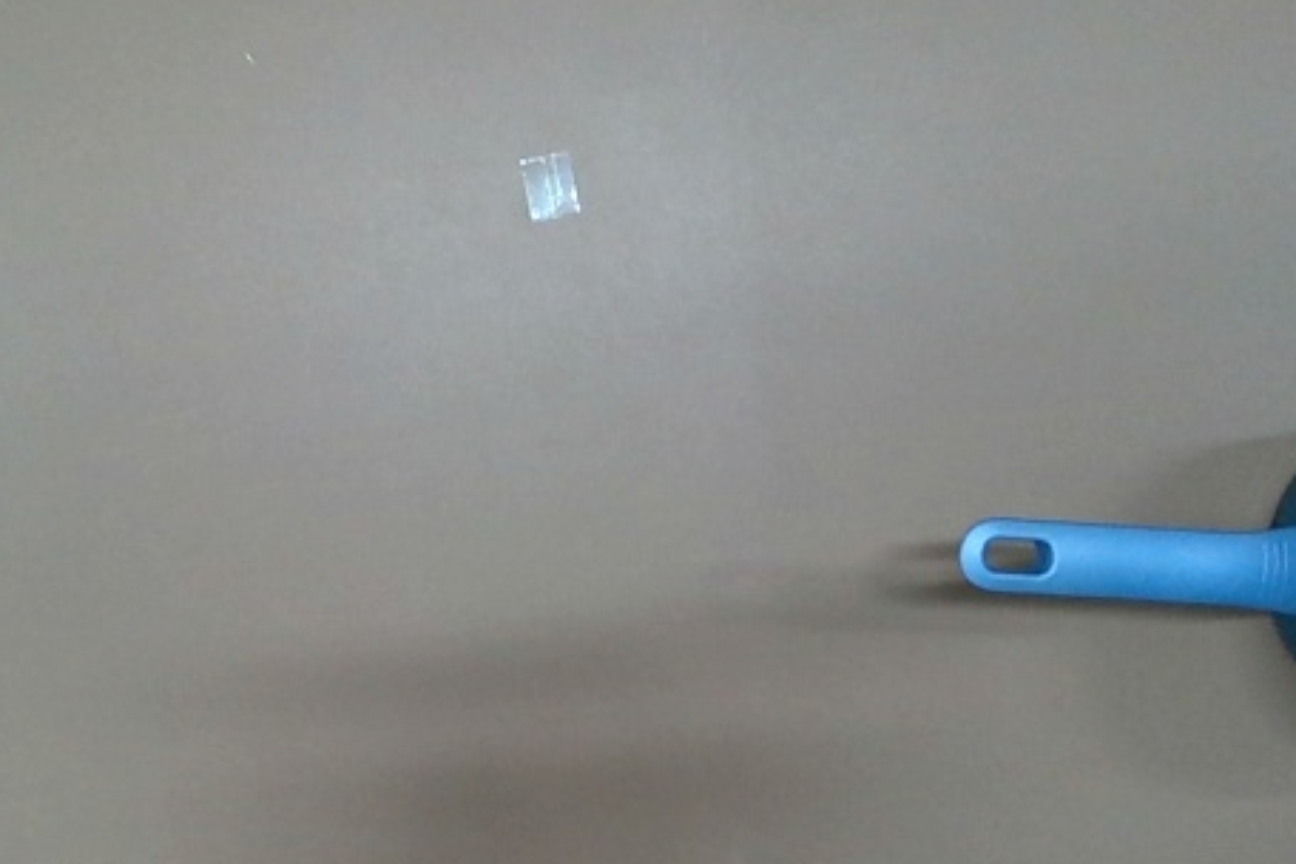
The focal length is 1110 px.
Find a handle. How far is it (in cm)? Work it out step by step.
Position in the image: (1271, 569)
Edges: (1144, 601), (1145, 527)
Size in pixels = √((1145 - 1144)² + (601 - 527)²) = 74 px
True size ≈ 3.1 cm
Distance = focal length · true size / size in pixels = 1110 · 3.1 / 74 = 46.5 cm
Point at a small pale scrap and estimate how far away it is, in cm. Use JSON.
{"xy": [552, 200], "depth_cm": 52.9}
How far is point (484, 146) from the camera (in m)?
0.528
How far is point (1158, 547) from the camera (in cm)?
45.9
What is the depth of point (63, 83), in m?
0.536
